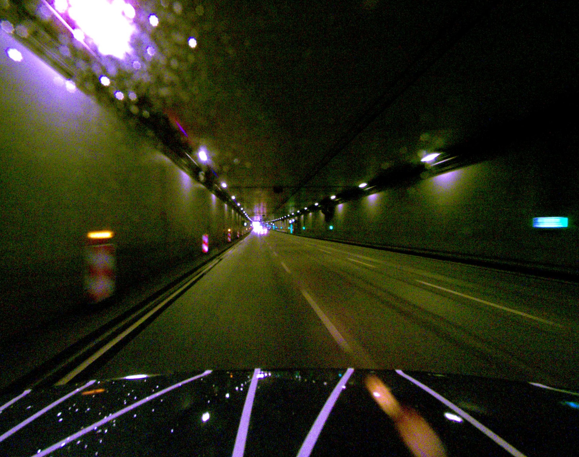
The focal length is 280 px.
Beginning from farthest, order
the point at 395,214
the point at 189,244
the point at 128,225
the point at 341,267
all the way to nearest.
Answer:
the point at 395,214
the point at 189,244
the point at 341,267
the point at 128,225

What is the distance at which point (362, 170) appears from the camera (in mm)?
16675

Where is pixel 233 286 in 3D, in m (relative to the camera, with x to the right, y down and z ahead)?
(-1.72, 1.73, 8.07)

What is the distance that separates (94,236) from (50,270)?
4.28ft

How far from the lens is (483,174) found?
481 inches

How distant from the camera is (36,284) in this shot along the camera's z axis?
373cm

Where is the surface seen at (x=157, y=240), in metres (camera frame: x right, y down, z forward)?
(-4.43, 0.39, 8.73)

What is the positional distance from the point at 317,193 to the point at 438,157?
13.8 metres

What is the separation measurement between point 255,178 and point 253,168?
3043mm

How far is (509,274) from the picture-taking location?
9.54 meters

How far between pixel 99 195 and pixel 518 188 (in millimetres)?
13078

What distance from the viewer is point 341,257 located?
15.9 metres

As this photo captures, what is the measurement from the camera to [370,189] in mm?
22935

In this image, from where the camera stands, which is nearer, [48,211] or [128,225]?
[48,211]

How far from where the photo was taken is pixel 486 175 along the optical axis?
12.0 metres

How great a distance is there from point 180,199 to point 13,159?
8.20 m

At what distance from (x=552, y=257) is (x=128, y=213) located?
12599 millimetres

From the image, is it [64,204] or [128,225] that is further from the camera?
[128,225]

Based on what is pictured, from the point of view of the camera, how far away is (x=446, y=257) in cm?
1432

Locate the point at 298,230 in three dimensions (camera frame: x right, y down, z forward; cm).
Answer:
(170, 52, 6324)

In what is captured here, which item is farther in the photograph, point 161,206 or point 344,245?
point 344,245

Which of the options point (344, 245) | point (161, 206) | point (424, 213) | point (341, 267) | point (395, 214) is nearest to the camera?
point (161, 206)

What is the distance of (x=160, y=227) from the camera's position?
8.97 metres
